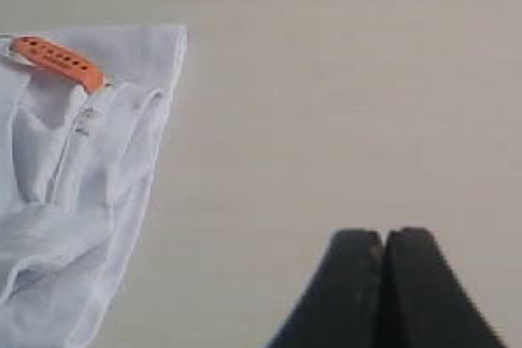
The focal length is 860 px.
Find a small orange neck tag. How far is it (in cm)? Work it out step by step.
Location: (51, 56)
Edge pixels: (15, 39), (104, 83)
Apparent size = sqrt((104 - 15)^2 + (83 - 39)^2) = 99 px
Real size ≈ 5.0 cm
Distance = focal length * real size / apparent size = 860 * 5.0 / 99 = 43.4 cm
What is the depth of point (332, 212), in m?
0.39
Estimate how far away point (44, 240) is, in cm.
36.9
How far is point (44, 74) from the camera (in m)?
0.43
